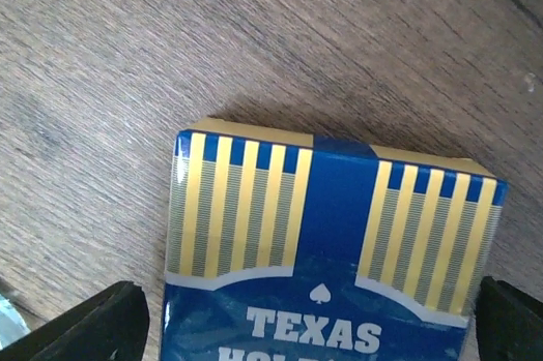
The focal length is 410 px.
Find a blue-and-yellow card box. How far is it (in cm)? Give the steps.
Pixel: (324, 261)
Edges: (166, 262), (478, 283)
Span in the image = sqrt((478 - 166)^2 + (283 - 262)^2) = 313 px
Real span: about 6.5 cm
Distance = focal length * real span / span in the image = 410 * 6.5 / 313 = 8.5 cm
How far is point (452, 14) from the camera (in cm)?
9.0
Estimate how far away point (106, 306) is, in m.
0.078
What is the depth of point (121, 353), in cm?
8.3
